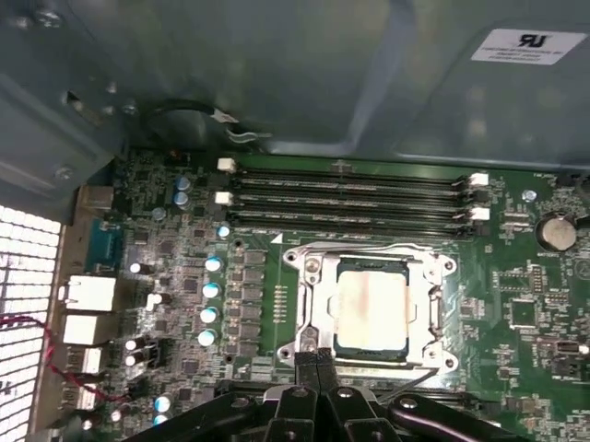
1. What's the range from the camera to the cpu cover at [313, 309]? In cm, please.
20.7 centimetres
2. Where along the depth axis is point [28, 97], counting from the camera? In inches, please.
4.8 inches
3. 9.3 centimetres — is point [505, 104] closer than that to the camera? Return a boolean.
false
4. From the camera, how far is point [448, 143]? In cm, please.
20.3 centimetres
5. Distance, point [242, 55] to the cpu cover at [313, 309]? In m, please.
0.136 metres
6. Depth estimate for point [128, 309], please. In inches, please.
8.3 inches
